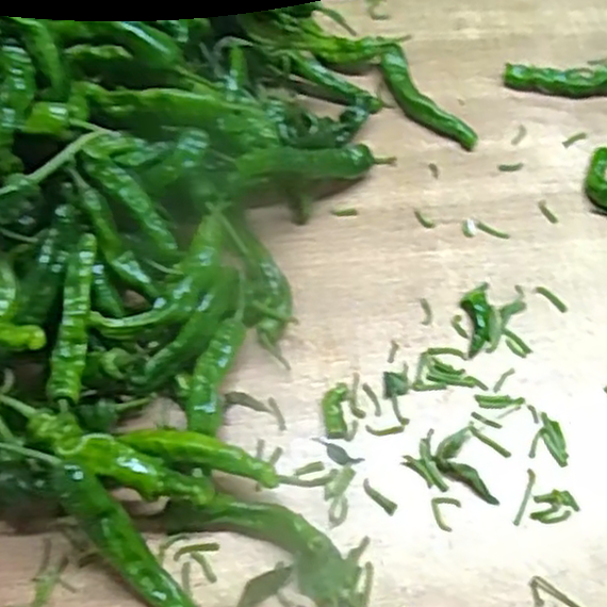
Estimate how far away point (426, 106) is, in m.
0.691
